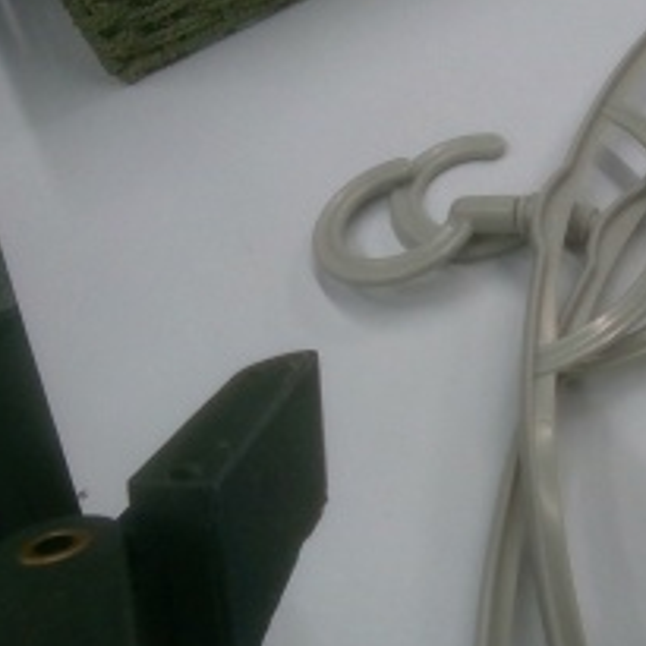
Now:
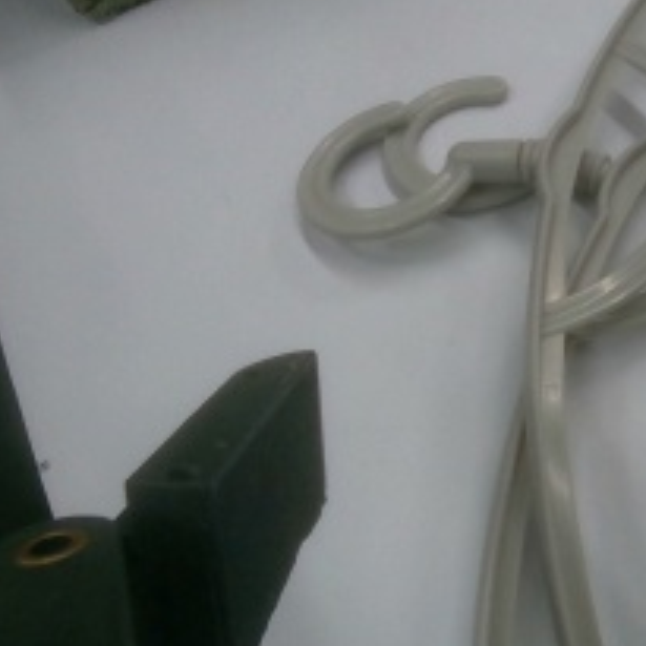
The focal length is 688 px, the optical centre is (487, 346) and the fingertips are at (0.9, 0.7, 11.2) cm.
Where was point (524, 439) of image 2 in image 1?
[519, 469]
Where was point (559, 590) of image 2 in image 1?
[549, 604]
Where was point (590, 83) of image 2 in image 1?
[580, 141]
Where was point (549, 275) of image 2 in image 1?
[542, 319]
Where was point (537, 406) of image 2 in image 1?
[530, 438]
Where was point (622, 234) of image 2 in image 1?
[611, 278]
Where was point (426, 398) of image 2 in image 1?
[430, 433]
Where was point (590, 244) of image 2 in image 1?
[580, 289]
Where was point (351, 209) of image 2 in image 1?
[362, 258]
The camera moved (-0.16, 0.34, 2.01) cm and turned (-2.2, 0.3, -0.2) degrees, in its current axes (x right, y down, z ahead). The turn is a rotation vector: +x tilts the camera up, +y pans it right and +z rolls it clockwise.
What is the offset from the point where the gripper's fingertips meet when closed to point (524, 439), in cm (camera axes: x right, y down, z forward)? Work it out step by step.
Same point in image 1: (519, 469)
Lens distortion: small
Corrected for the turn = (519, 469) rotated by (2.2, -0.3, 0.2) degrees = (515, 442)
Parallax in x = 515 - 524 = -9 px, too small to triangulate
Depth by eye ≈ 17.9 cm
Right of the camera = (x - centre x) × depth / focal length = (524 - 487) × 17.9 / 688 = 1.0 cm
Down from the camera = (y - centre y) × depth / focal length = (439 - 346) × 17.9 / 688 = 2.4 cm
Offset = (right, down, depth) - fingertips = (1.0, 2.4, 17.9) - (0.9, 0.7, 11.2) = (0.1, 1.7, 6.7) cm
Between the fingers? no
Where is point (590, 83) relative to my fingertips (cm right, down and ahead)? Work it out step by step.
Same point in image 1: (580, 141)
Lens distortion: small
Corrected for the turn = (580, 141) rotated by (2.2, -0.3, 0.2) degrees = (578, 112)
Parallax in y = 112 - 83 = 29 px
Pixels from centre = 112 - 346 = -234 px
Depth = (focal length × move down - pixels from centre × move ahead) / parallax = (688 × 0.34 - (-234) × 2.01) / 29 = (233.92 - (-470.34)) / 29 = 704.26 / 29 = 24.3 cm
Right of the camera = (x - centre x) × depth / focal length = (590 - 487) × 24.3 / 688 = 3.6 cm
Down from the camera = (y - centre y) × depth / focal length = (83 - 346) × 24.3 / 688 = -9.3 cm
Offset = (right, down, depth) - fingertips = (3.6, -9.3, 24.3) - (0.9, 0.7, 11.2) = (2.7, -10.0, 13.1) cm
Between the fingers? no
